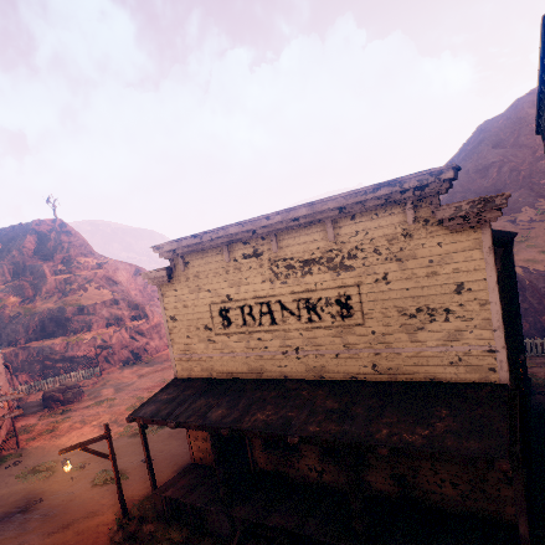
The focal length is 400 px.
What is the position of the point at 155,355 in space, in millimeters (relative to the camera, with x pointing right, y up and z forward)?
(-12821, -9196, 41914)

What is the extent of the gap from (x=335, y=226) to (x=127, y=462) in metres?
14.3

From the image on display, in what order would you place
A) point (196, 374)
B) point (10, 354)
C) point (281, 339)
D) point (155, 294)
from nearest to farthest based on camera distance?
point (281, 339), point (196, 374), point (10, 354), point (155, 294)

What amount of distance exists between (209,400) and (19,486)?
11764 millimetres

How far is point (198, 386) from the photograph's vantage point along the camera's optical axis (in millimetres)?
12517

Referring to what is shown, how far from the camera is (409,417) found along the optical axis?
8287 millimetres

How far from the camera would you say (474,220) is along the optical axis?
8501 millimetres

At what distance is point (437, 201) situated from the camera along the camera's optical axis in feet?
29.5

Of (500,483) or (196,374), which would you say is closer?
(500,483)

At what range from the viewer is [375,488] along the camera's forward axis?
10.3 meters

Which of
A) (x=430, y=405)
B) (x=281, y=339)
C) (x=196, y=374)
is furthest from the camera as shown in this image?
(x=196, y=374)

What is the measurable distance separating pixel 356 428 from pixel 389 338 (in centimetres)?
246

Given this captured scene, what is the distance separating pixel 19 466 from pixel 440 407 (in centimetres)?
1993

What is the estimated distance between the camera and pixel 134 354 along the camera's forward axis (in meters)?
39.9

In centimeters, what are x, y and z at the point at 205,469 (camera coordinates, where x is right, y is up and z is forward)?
(-235, -691, 1314)

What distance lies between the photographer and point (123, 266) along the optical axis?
62573 millimetres

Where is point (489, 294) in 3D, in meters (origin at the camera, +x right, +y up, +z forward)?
(4.48, -0.51, 8.62)

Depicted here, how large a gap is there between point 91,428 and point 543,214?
4045cm

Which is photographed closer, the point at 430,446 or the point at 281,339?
the point at 430,446

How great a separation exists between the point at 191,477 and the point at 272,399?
5.00 m

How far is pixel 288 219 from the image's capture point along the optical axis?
34.6 feet

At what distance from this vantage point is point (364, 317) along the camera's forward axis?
10.1m

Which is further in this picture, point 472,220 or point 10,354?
point 10,354
